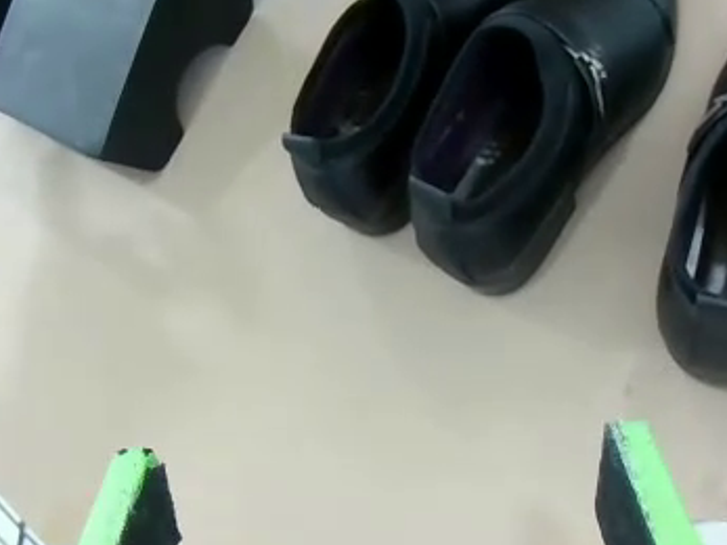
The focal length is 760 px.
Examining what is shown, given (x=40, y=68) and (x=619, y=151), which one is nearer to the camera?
(x=619, y=151)

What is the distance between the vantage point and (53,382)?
0.56 m

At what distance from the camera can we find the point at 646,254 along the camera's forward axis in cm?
40.2

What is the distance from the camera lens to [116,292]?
55.5cm

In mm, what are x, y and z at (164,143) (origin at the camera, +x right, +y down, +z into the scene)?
(-154, -100, 567)

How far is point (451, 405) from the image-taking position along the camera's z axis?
42.2 cm

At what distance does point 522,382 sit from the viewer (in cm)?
40.9

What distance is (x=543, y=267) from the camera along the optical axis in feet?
1.40

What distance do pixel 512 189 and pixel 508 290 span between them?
83mm

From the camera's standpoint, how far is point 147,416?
50.6 centimetres

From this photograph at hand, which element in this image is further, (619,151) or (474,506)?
(619,151)

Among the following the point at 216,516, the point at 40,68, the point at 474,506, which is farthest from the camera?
the point at 40,68

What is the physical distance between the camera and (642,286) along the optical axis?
1.307ft

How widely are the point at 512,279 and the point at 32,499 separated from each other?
0.40 meters

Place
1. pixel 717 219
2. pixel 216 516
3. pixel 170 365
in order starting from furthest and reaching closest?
pixel 170 365
pixel 216 516
pixel 717 219

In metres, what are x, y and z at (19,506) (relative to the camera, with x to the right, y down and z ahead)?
(-0.270, 0.182, 0.533)

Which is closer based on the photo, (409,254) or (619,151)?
(619,151)

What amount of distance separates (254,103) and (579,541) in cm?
38.1

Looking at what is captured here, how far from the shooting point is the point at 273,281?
499mm

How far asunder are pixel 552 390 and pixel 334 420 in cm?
13.2

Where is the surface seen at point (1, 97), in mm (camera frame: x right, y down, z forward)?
(-322, -156, 610)

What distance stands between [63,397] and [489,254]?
35.2 cm

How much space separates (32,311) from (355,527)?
13.39 inches
